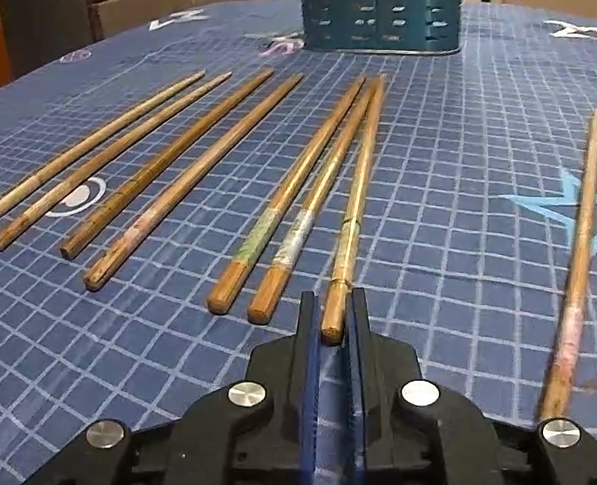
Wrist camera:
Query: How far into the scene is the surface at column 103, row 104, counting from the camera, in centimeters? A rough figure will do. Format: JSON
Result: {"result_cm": 33}
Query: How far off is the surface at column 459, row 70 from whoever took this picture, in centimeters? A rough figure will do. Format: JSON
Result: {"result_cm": 33}
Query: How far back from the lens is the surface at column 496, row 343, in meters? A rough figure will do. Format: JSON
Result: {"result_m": 0.12}
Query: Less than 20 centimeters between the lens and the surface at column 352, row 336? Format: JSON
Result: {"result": true}
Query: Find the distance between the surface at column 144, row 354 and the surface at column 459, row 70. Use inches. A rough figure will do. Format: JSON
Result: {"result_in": 12}
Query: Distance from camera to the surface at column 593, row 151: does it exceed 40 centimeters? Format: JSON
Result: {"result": false}
